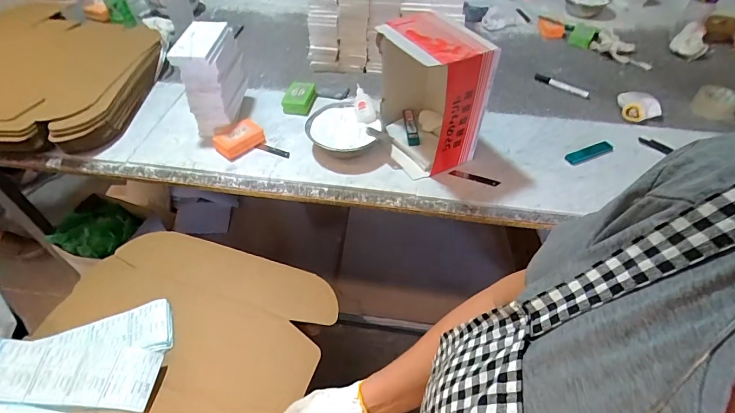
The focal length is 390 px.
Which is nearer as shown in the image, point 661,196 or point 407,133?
point 661,196

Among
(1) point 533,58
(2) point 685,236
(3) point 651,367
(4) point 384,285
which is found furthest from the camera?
(4) point 384,285

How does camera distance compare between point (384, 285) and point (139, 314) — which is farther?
point (384, 285)

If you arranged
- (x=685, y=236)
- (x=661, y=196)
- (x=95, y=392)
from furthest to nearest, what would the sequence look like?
(x=95, y=392) → (x=661, y=196) → (x=685, y=236)

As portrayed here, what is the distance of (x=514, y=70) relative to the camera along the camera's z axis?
1090 millimetres

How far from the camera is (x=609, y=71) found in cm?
112.2

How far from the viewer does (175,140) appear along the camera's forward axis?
2.940 feet

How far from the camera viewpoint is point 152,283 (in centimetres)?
70.9

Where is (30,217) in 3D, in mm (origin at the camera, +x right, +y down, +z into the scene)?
(-1020, 32, 1192)

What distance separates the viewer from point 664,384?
17.9 cm

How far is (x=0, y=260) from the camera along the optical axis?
1.570m

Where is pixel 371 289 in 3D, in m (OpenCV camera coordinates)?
(0.014, 0.281, 1.331)

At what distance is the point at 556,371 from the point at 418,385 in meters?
0.275

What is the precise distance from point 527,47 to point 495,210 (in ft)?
2.365

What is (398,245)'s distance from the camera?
133.2 centimetres

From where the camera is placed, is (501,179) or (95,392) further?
(501,179)

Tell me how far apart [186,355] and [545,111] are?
0.951m

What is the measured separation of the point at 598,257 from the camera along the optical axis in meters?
0.253

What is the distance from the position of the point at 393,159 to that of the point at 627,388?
678mm

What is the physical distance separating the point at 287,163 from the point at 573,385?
69.8 cm

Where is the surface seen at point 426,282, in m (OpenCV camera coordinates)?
(0.210, 0.269, 1.393)

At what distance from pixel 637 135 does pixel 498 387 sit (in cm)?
90.3

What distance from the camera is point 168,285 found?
701mm
